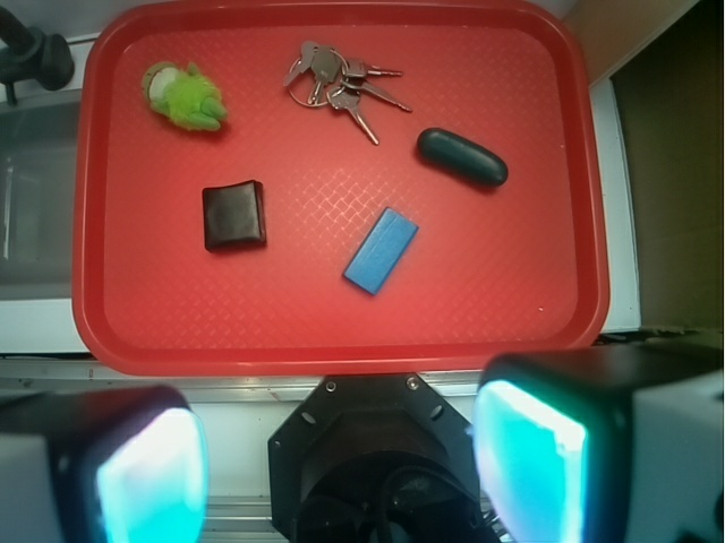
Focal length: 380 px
the tray at column 317, row 328 depth (from camera): 290 millimeters
more distant of the spot at column 109, row 139 / the spot at column 702, row 306: The spot at column 109, row 139
depth reading for the spot at column 264, row 309: 290 millimeters
the spot at column 107, row 261 depth estimate: 290 millimeters
depth of the spot at column 258, row 144: 299 millimeters
the spot at column 165, row 190 camera depth: 294 millimeters
the tray at column 317, row 328 → the spot at column 649, row 154 length: 305 millimeters
